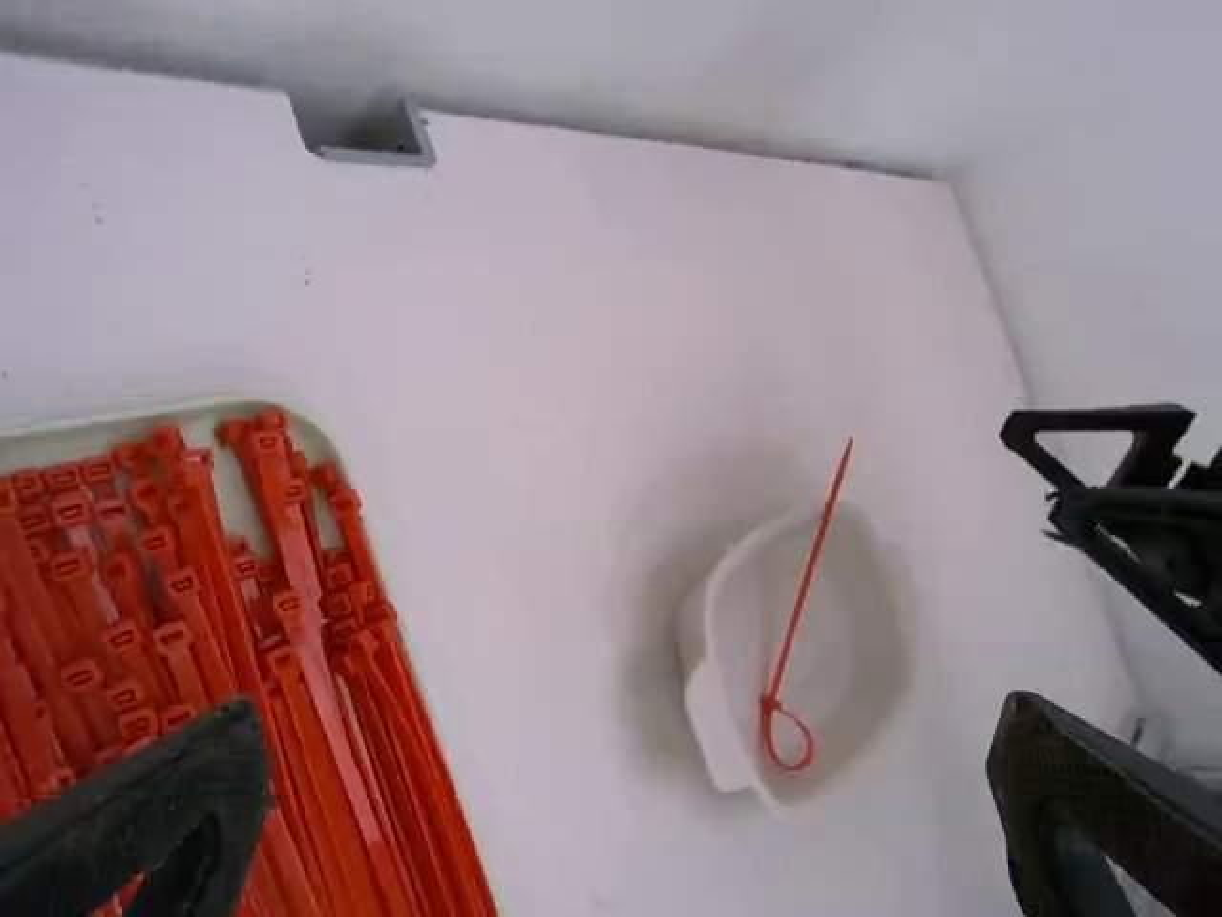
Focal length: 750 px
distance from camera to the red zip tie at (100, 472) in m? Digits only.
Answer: 0.231
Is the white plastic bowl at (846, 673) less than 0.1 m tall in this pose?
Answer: Yes.
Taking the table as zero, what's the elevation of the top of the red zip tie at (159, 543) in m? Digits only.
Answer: 0.021
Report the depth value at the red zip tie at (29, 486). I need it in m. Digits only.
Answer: 0.218
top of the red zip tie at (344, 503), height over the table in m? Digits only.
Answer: 0.021
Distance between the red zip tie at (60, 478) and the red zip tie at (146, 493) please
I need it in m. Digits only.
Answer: 0.023
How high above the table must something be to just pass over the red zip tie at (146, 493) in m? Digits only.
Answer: 0.015
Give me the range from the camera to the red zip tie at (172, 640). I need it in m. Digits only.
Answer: 0.226
